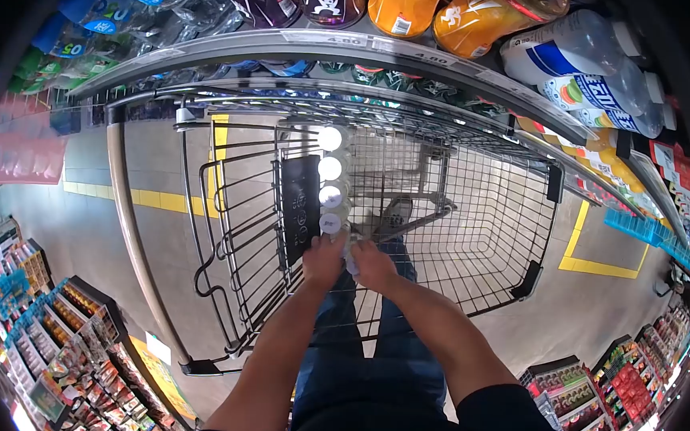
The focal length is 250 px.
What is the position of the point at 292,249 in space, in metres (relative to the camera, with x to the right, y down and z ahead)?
(-0.110, 0.071, 0.510)

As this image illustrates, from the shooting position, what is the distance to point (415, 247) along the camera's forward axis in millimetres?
1269

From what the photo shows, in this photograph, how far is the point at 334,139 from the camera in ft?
1.613

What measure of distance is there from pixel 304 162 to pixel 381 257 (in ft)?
0.896

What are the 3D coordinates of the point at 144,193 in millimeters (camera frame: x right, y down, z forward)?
(-1165, -149, 1088)

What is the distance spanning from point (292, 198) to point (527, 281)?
56.4cm

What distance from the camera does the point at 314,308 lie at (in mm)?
436

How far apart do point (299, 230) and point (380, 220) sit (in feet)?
2.539

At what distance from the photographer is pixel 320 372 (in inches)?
17.33

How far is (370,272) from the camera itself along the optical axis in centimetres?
51.5

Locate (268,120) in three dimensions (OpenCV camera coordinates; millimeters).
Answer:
(-349, -445, 1047)

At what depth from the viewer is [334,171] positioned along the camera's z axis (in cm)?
51.4

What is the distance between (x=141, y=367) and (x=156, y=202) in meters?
2.697

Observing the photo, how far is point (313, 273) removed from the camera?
0.501 metres

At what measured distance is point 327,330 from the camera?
26.82 inches

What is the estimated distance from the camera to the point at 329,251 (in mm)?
529
